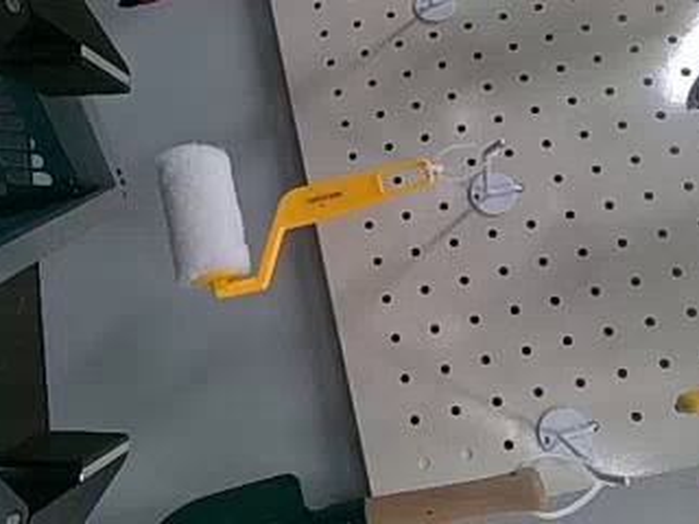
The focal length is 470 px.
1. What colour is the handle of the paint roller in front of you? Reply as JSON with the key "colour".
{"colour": "yellow"}
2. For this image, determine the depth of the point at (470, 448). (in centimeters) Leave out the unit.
31.7
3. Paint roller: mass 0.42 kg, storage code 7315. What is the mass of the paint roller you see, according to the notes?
0.42 kg
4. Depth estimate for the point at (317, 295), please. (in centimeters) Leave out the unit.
38.5
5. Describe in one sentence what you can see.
A small paint roller hangs by a loop from a hook on a board full of holes, with a wooden-handled tool hanging from another hook below it.
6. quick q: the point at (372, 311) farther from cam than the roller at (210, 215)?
Yep.
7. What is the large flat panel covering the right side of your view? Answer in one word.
Pegboard
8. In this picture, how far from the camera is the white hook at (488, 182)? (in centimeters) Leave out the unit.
35.1
